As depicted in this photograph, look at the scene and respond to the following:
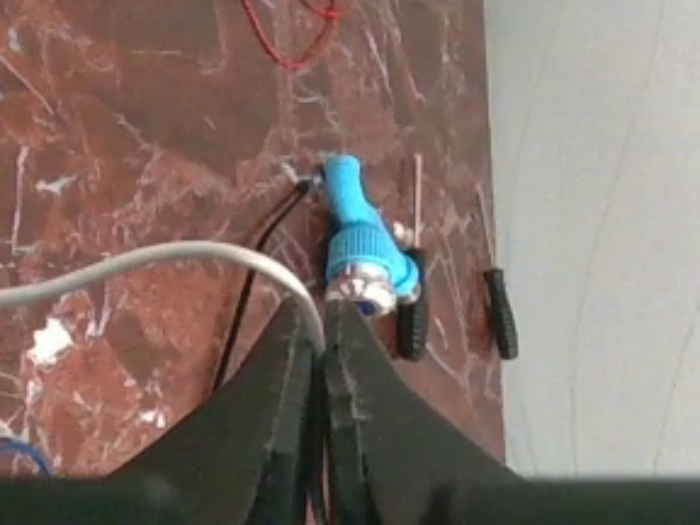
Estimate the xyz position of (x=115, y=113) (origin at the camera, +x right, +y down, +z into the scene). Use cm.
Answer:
(-9.3, -5.9, 37.1)

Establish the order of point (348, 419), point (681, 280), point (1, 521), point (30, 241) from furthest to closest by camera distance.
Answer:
point (681, 280), point (30, 241), point (348, 419), point (1, 521)

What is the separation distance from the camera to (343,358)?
117 mm

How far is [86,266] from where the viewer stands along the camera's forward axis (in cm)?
35.0

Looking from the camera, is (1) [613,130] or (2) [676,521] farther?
(1) [613,130]

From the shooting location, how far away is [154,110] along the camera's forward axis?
1.293 feet

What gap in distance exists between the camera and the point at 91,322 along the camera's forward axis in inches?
13.77

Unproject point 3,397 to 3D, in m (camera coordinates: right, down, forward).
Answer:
(-0.113, 0.044, 0.310)

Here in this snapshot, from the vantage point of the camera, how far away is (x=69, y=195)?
1.131 feet

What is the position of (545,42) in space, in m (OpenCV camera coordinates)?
(0.183, -0.207, 0.885)

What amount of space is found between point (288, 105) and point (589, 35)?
0.462 metres

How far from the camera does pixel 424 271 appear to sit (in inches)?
24.52

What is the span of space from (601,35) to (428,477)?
0.843 metres

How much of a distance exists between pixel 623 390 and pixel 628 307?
0.069m

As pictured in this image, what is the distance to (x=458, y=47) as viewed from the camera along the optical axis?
0.770m

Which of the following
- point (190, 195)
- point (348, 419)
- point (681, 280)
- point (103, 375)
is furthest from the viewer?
point (681, 280)

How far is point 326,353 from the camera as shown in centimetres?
12.1

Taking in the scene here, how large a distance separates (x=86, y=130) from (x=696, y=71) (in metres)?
0.625

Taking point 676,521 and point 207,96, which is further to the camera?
point 207,96

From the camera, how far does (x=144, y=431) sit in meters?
0.373

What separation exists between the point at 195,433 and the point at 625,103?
81.1 centimetres

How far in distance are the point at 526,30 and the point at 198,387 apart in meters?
0.604

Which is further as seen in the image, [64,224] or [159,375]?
[159,375]
